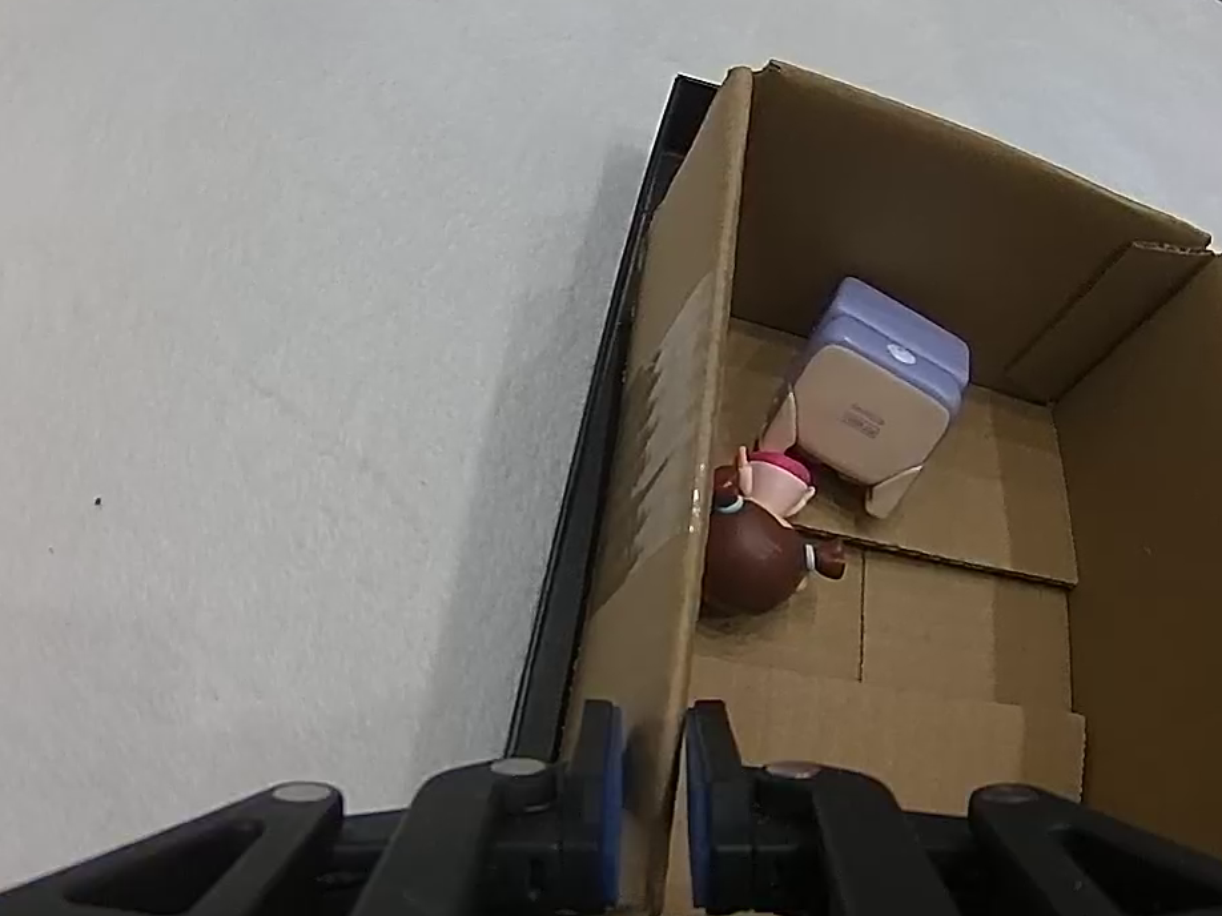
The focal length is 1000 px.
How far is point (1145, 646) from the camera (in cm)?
25.2
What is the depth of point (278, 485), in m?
0.255
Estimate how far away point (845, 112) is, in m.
0.238
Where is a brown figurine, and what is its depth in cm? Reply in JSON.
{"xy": [759, 555], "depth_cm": 24.7}
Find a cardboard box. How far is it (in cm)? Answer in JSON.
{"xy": [1069, 610], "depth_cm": 29.2}
